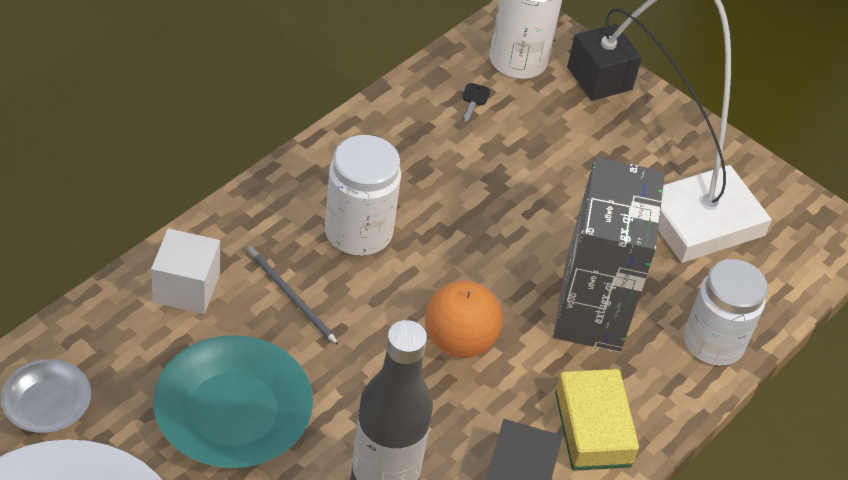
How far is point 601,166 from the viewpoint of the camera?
1481 millimetres

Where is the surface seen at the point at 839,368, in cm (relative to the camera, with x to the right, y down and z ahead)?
(65.0, 20.1, 250.1)

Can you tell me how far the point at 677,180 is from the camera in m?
1.700

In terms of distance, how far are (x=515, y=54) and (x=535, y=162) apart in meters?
0.130

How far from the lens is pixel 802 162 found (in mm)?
2782

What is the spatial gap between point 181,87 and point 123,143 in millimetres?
162

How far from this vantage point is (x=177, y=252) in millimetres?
1503

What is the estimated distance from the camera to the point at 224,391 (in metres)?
1.466

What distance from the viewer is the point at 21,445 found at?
141.2cm

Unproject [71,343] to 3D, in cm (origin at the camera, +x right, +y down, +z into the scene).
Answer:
(-32.8, 9.6, 148.7)

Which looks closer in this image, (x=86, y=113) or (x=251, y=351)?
(x=251, y=351)

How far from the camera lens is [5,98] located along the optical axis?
2.685 m

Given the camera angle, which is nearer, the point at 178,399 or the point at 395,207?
the point at 178,399

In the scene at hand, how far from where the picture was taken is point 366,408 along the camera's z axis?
130.2 centimetres

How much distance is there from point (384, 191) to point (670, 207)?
310 millimetres

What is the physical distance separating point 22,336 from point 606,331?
1.798ft

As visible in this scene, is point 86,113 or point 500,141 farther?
point 86,113
